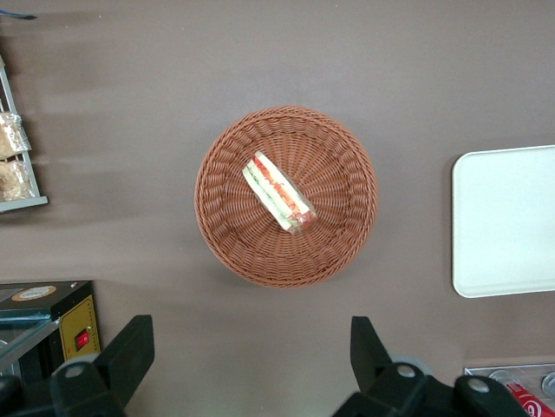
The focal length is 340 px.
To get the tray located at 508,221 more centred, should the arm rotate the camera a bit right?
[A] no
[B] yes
B
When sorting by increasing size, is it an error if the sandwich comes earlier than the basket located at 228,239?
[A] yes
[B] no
B
